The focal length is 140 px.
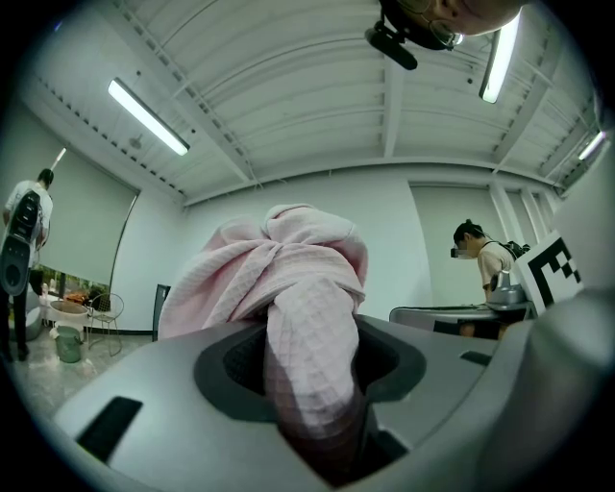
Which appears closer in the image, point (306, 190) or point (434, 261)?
point (434, 261)

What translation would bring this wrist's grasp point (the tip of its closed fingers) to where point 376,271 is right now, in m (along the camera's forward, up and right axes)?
(1.217, -0.216, 0.654)

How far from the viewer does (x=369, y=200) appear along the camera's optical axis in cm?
158.8

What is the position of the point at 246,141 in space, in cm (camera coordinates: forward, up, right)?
(152.6, 129.3, -78.0)

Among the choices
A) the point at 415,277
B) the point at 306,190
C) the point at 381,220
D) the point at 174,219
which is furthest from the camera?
the point at 174,219

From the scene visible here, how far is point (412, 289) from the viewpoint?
1.176 metres

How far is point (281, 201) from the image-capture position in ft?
6.333

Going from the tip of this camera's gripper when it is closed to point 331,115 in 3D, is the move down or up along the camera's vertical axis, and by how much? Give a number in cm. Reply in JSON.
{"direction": "up", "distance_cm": 141.8}

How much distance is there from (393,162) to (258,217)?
193.0 centimetres

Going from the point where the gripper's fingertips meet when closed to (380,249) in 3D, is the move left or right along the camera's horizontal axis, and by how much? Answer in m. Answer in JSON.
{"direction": "right", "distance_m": 0.721}

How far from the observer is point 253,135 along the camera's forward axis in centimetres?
146.1

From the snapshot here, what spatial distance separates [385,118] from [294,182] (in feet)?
4.551

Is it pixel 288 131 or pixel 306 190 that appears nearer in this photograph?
pixel 288 131

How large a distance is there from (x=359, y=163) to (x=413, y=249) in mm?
1197

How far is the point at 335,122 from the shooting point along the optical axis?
130.5cm

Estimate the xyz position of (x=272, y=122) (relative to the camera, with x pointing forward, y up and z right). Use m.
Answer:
(1.315, 1.360, -0.401)

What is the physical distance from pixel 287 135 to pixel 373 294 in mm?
1983

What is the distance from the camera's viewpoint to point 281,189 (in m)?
2.004

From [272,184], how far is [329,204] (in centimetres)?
98.8

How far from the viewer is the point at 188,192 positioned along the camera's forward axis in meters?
2.383

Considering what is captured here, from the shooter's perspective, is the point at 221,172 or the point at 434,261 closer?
the point at 434,261

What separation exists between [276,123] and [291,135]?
8.88 inches

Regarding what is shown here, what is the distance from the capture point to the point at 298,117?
4.161 feet

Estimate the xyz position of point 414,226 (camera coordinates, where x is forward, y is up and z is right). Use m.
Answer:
(1.358, 0.191, 1.149)

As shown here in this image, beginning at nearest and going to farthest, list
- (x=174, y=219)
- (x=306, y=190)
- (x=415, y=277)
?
1. (x=415, y=277)
2. (x=306, y=190)
3. (x=174, y=219)

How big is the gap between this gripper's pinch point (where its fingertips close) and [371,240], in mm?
1479

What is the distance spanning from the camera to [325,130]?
140.3 centimetres
